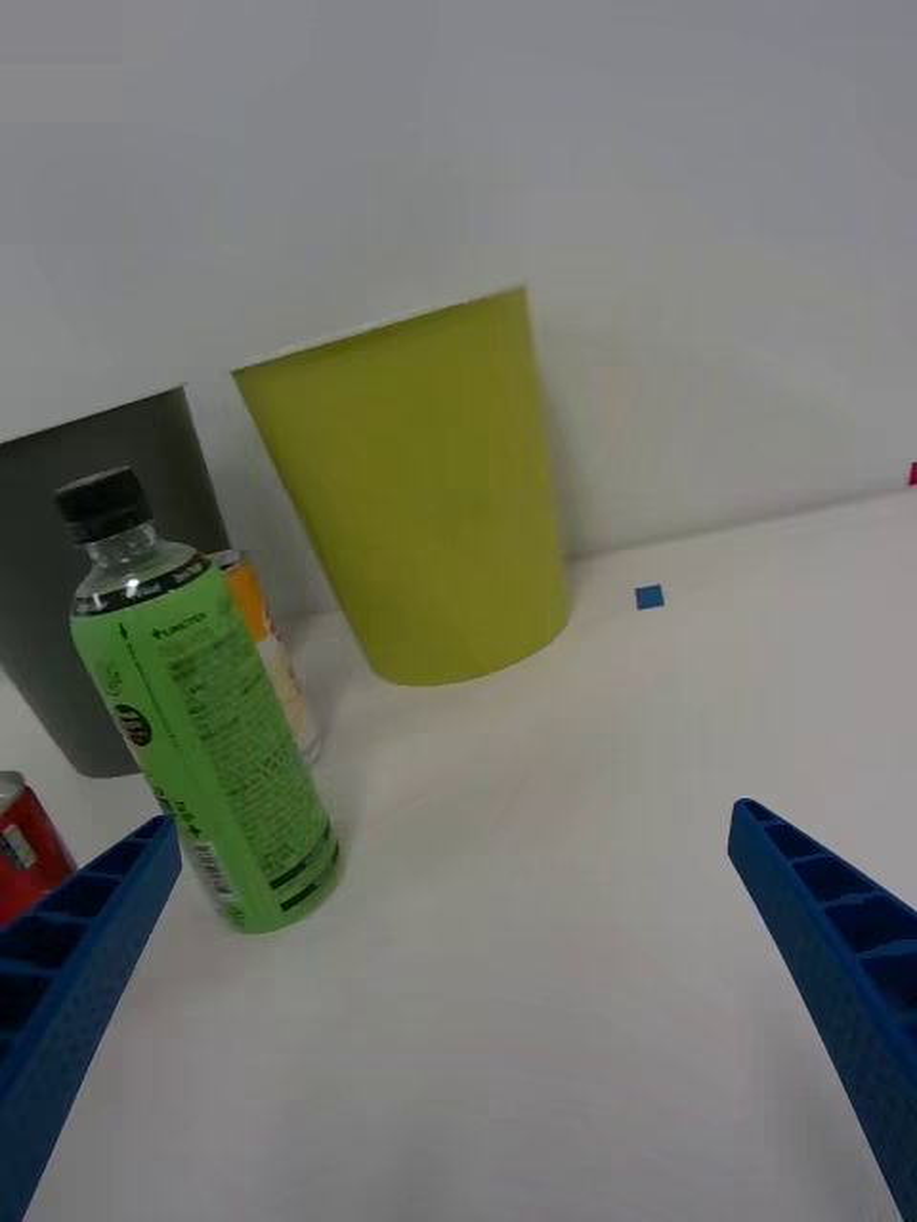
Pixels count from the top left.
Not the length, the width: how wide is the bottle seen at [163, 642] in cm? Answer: 6.0 cm.
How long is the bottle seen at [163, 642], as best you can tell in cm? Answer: 20.7 cm.
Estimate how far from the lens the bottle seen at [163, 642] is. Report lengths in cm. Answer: 27.9 cm.
